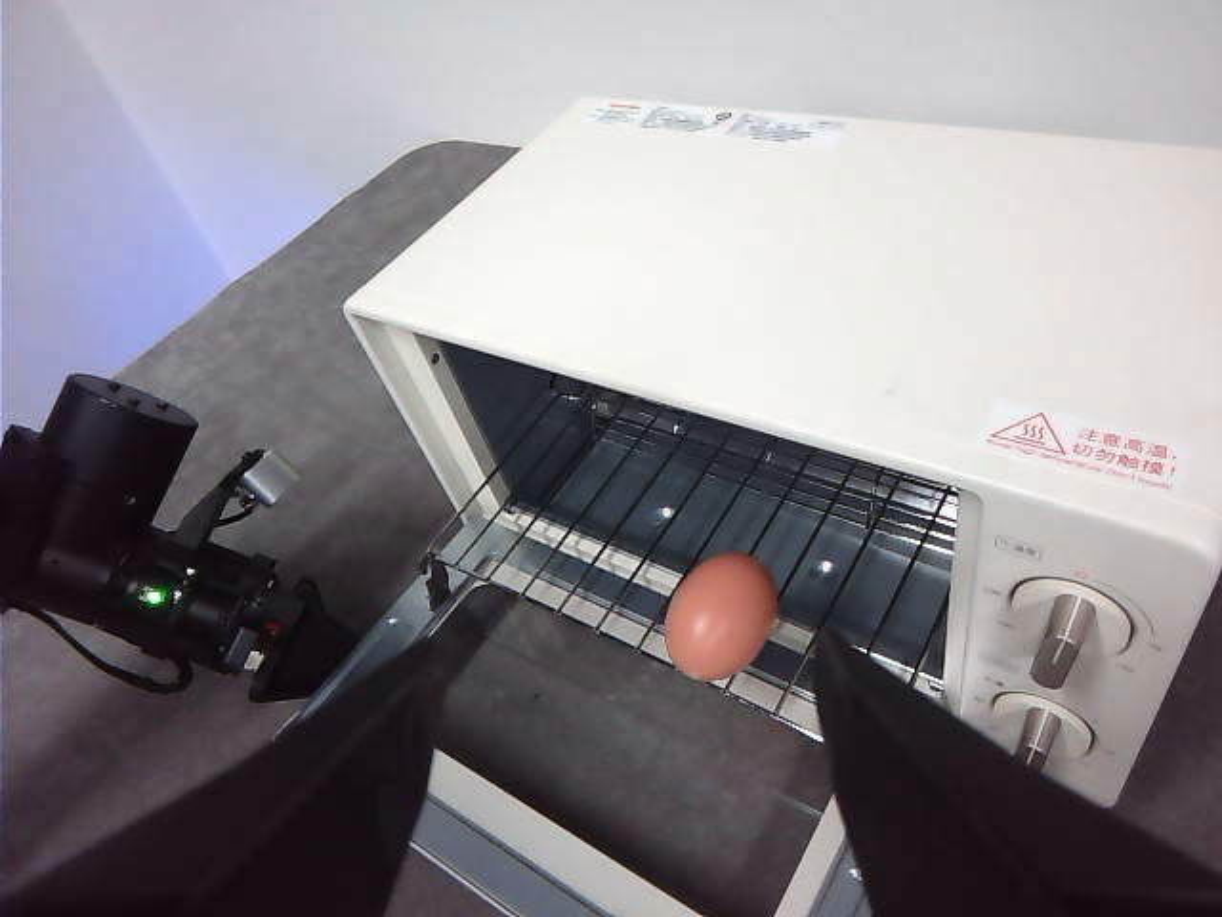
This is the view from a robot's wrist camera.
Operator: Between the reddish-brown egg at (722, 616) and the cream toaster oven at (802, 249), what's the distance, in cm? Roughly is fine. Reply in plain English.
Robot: Measured point to point, the reddish-brown egg at (722, 616) and the cream toaster oven at (802, 249) are 16 cm apart.
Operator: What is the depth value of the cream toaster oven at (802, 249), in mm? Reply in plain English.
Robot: The distance between the lens and the cream toaster oven at (802, 249) is 359 mm.
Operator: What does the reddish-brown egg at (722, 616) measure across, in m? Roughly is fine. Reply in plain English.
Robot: The true width of the reddish-brown egg at (722, 616) is 0.04 m.
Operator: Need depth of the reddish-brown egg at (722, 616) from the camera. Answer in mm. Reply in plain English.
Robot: The reddish-brown egg at (722, 616) lies at roughly 375 mm from the camera.
